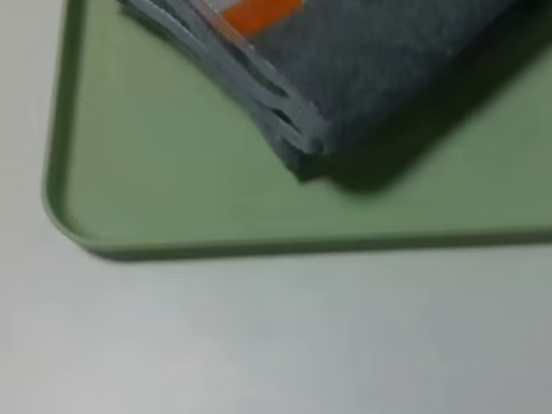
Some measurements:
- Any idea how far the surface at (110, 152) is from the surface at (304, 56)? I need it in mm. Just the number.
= 110
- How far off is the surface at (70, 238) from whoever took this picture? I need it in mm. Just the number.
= 480
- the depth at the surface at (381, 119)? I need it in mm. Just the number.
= 449
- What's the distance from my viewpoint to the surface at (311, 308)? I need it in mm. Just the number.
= 459
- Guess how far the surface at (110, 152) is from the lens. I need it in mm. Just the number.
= 505
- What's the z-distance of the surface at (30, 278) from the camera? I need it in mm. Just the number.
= 489
